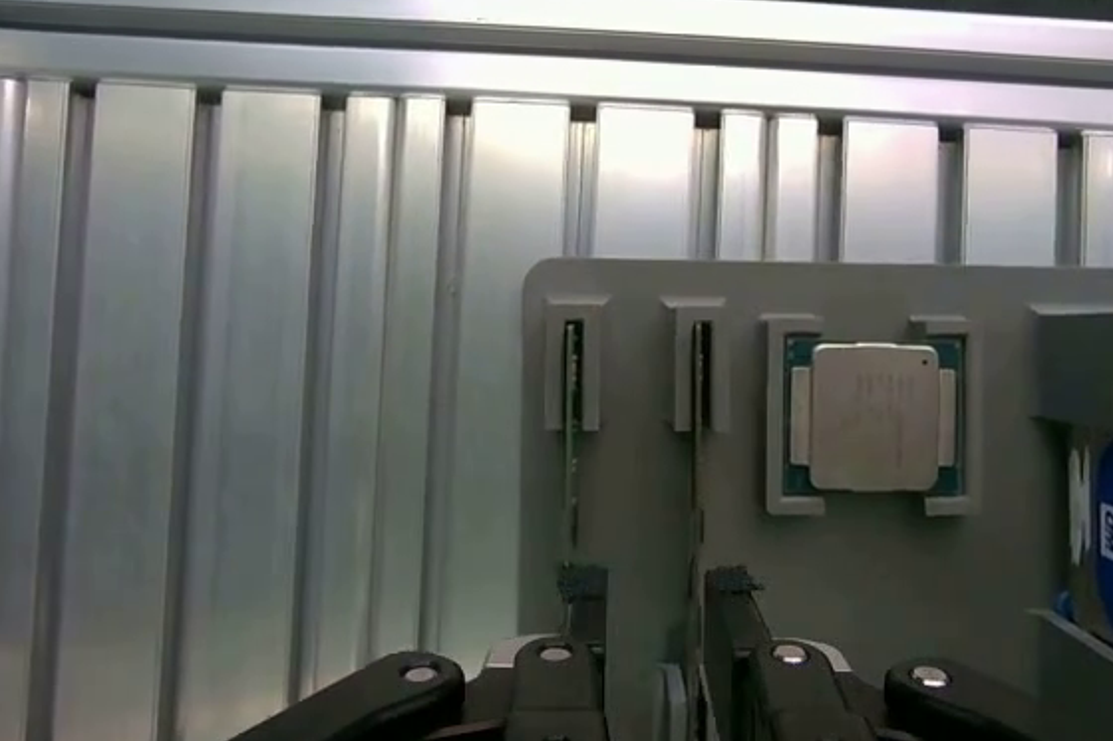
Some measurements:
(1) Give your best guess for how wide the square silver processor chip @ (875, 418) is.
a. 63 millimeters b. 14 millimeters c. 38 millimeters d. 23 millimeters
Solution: c
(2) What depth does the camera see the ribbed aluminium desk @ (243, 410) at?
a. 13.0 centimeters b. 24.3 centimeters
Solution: b
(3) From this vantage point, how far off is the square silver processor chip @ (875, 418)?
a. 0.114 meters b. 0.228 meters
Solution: b
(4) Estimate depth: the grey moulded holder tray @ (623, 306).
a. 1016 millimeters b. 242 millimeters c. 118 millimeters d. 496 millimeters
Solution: b
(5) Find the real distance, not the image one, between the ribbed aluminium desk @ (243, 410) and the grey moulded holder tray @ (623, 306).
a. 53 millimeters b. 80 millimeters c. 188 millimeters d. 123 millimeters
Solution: d
